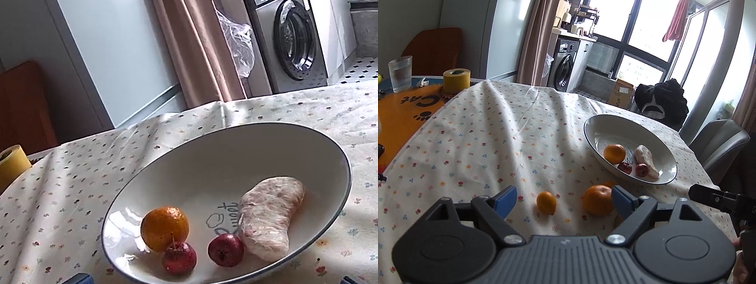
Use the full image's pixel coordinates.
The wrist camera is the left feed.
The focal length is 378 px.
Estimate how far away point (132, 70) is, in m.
1.138
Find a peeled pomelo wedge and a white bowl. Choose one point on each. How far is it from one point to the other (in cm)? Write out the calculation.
Peeled pomelo wedge: pixel (270, 217), depth ≈ 27.8 cm
White bowl: pixel (306, 152), depth ≈ 32.4 cm
Offset in the image plane ≈ 6.6 cm
Depth offset = 32.4 − 27.8 = 4.6 cm
Total distance = √(offset in the image plane² + depth offset²) = √(6.6² + 4.6²) = 8.0 cm
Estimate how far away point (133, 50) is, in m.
1.130
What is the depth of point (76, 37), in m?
0.963
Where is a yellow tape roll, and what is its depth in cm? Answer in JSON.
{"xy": [7, 167], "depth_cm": 56.6}
